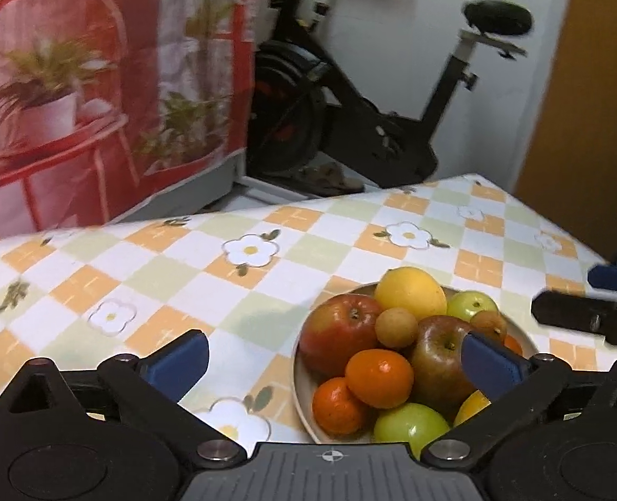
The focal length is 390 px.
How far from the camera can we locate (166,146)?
98.1cm

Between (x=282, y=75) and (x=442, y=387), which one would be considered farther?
(x=282, y=75)

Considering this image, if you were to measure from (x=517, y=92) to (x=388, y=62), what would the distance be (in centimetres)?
47.7

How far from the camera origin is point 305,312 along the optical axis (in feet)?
1.05

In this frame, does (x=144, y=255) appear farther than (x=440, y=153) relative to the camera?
No

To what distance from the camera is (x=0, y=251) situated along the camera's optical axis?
338 mm

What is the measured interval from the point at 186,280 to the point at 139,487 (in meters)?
0.30

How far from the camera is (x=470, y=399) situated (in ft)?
0.65

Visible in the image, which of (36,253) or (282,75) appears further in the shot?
(282,75)

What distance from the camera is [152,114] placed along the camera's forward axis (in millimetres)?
895

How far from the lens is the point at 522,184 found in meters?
0.79

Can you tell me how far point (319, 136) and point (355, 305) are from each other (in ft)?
3.73

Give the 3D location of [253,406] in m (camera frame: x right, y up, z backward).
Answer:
(-0.037, -0.101, -0.242)

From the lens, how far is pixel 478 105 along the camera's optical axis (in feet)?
4.03

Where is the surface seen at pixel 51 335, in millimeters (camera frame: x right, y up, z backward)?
(-208, -69, -263)

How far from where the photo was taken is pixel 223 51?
101.9 centimetres

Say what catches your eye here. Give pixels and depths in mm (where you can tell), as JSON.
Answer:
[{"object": "red apple", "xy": [338, 333], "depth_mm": 231}, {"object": "big yellow citrus", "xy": [409, 292], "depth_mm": 268}, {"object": "counter", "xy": [78, 285], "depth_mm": 316}, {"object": "small brown fruit", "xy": [395, 327], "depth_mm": 219}, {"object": "bowl", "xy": [300, 390], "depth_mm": 227}, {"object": "green apple", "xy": [471, 305]}]

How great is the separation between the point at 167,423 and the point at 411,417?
15.8 cm
